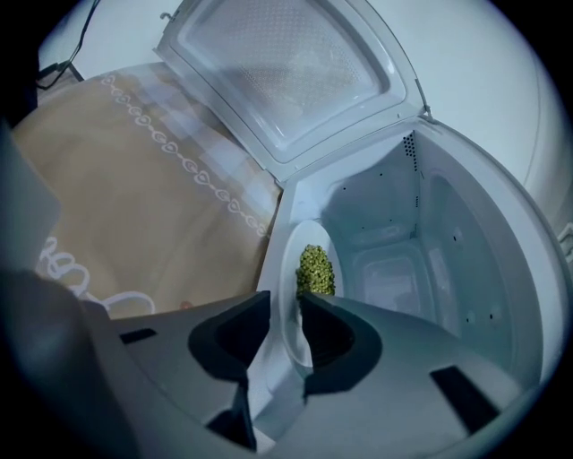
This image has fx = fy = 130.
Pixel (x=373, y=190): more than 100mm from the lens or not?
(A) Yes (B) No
A
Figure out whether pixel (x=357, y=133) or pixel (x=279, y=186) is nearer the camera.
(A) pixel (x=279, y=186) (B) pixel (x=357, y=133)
B
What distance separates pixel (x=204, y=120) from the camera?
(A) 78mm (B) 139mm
B
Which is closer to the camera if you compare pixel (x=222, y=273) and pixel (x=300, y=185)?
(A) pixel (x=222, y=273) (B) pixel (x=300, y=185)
A
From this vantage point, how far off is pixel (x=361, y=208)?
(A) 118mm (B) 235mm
B
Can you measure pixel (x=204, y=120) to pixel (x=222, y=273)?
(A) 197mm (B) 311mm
A
